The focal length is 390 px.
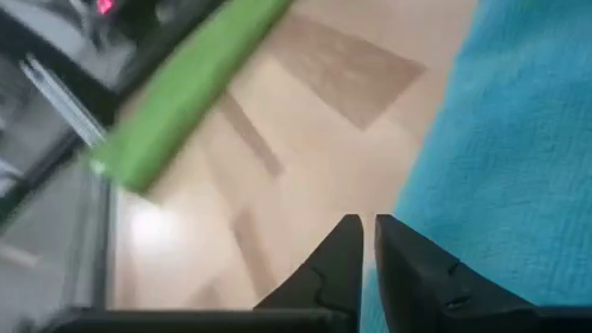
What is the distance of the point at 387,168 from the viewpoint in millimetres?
158

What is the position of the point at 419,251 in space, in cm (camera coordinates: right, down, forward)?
(2.6, 1.8, 7.8)

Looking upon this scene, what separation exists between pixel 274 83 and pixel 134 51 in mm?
334

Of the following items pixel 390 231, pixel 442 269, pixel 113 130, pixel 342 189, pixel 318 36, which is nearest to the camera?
pixel 442 269

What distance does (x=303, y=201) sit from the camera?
179 millimetres

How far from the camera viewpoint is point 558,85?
110mm

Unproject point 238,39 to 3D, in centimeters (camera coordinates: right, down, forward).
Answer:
(-4.8, -10.8, 33.5)

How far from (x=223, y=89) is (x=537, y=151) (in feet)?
0.820

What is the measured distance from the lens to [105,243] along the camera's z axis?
289 millimetres

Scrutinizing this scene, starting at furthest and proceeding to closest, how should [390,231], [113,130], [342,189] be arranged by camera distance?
[113,130] → [342,189] → [390,231]

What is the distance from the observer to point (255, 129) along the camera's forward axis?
0.246m

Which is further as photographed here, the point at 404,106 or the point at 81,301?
the point at 81,301

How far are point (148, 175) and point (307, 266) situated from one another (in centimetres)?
26.1

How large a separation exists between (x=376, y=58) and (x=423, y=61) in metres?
0.031

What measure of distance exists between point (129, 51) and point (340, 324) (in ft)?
1.844

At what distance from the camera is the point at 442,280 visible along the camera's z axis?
0.216 feet

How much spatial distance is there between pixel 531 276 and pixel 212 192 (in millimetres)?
180

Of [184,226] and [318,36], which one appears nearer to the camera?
[184,226]

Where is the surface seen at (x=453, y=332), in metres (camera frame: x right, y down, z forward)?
(0.022, 0.023, 0.053)

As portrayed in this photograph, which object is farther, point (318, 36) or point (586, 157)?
point (318, 36)

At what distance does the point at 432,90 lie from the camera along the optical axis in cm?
16.6

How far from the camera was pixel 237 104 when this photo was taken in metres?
0.282

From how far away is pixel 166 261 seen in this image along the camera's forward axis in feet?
0.737
